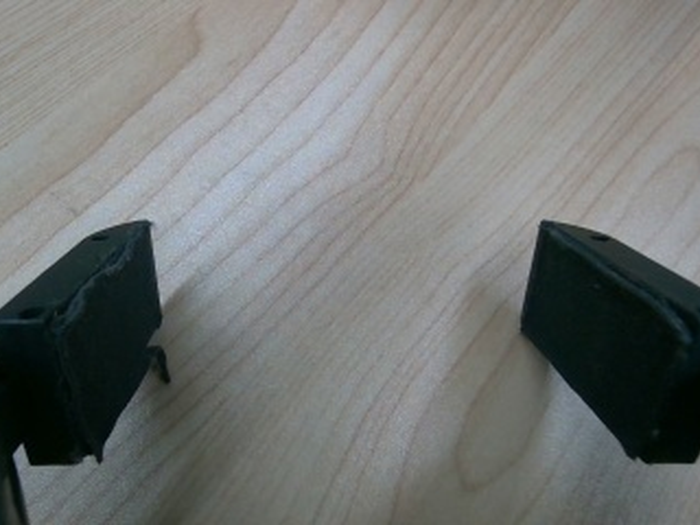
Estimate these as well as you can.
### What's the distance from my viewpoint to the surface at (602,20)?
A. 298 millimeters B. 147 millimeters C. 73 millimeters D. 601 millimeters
B.

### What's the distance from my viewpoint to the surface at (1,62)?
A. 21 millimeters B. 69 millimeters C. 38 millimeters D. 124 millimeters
D.

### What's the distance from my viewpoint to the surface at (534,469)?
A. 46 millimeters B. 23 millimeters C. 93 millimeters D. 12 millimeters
C.

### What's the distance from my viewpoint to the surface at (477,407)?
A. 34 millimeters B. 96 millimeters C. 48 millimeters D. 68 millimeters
B.

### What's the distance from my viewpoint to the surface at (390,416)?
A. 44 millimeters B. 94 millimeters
B.

